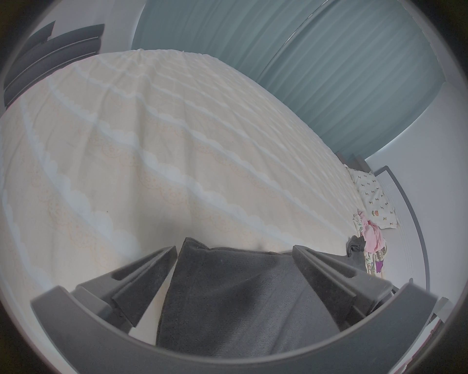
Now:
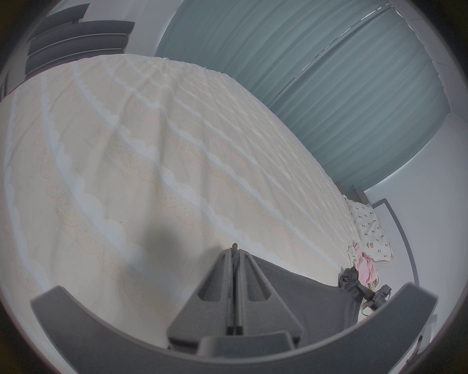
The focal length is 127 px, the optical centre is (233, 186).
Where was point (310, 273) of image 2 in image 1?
[316, 244]
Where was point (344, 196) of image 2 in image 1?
[345, 166]
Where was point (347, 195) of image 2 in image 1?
[348, 164]
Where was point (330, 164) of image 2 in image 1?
[328, 134]
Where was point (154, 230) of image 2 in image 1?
[140, 214]
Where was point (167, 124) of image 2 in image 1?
[146, 110]
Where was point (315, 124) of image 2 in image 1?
[308, 94]
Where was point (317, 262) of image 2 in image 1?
[322, 231]
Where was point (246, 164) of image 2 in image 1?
[235, 138]
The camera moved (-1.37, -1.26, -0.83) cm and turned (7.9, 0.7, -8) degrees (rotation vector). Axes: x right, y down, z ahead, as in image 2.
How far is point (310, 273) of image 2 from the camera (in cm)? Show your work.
Match in image 1: (316, 244)
Lens distortion: too large to triangulate
Depth ≈ 18.1 cm
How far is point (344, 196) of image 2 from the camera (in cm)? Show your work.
Match in image 1: (345, 166)
Lens distortion: too large to triangulate
Depth ≈ 109.9 cm
